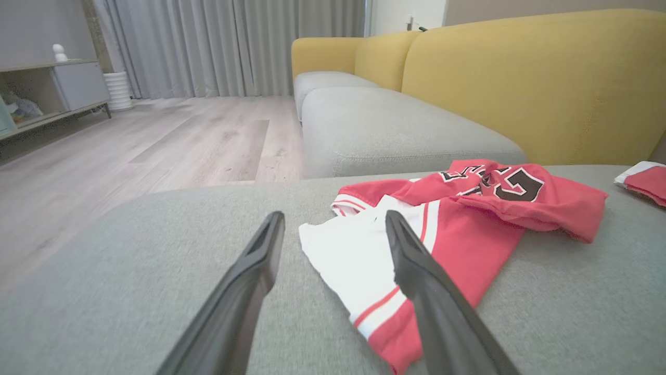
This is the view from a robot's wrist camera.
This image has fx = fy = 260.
how far away is the surface at [91, 265] from the camera in this shot
[cm] Just the number.
24.2
What's the distance from my viewpoint to the surface at [136, 98]? [cm] Just the number.
306.5
For this image, determine the depth of the surface at [172, 247]. [cm] Just the number.
25.9
how far the surface at [172, 247] from the surface at [613, 278]
[cm] Just the number.
41.6
